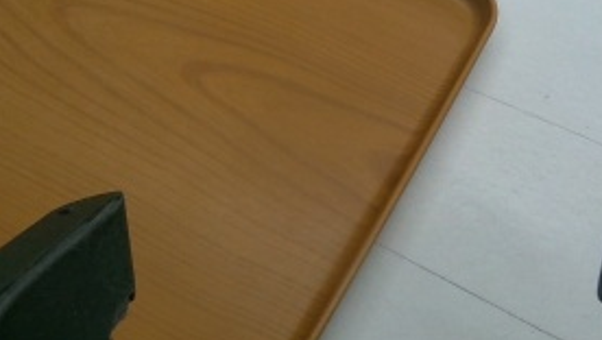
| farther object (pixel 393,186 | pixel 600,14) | Pixel 600,14. |
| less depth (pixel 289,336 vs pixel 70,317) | Pixel 70,317. |
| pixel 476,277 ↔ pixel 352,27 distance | 13.8 cm. |
